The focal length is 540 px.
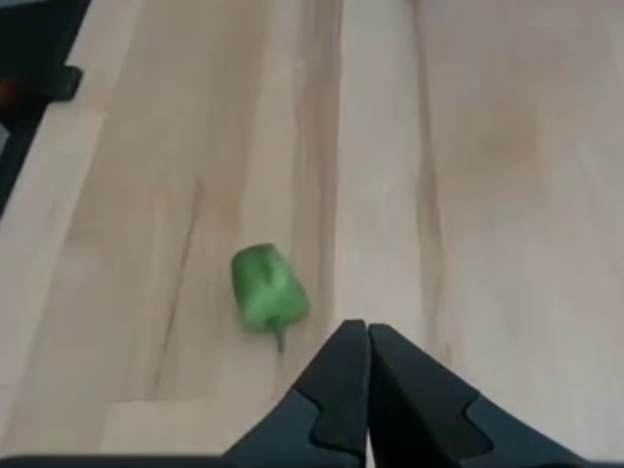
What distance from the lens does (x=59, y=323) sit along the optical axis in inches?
9.93

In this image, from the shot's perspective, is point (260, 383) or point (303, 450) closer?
point (303, 450)

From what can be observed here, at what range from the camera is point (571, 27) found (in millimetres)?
291

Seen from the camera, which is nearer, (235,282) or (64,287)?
(235,282)

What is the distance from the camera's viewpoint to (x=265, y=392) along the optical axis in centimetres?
21.6

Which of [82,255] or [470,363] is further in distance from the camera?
[82,255]

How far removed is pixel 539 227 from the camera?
23.3 cm

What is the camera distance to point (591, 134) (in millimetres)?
254

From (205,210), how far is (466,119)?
139mm

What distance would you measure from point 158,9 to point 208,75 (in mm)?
85

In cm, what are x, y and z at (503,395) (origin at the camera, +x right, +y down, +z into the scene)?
(7.2, 6.0, 19.9)

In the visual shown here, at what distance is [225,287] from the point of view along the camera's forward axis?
246mm

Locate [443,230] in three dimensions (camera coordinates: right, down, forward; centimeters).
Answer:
(5.9, -0.1, 24.1)

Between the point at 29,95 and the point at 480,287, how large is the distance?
29.3cm

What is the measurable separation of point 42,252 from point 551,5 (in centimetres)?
30.6

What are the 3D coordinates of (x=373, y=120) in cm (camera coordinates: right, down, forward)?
(3.2, -5.9, 28.2)

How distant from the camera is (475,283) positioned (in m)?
0.224

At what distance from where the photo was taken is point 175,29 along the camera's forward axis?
35.5 cm

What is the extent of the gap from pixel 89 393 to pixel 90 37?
249 mm

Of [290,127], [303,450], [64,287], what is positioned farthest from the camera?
[290,127]

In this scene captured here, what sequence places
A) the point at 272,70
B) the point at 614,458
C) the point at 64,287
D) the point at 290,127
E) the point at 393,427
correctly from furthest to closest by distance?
the point at 272,70 → the point at 290,127 → the point at 64,287 → the point at 614,458 → the point at 393,427

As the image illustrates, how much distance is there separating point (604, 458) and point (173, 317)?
179 mm

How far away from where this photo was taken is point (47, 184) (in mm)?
303
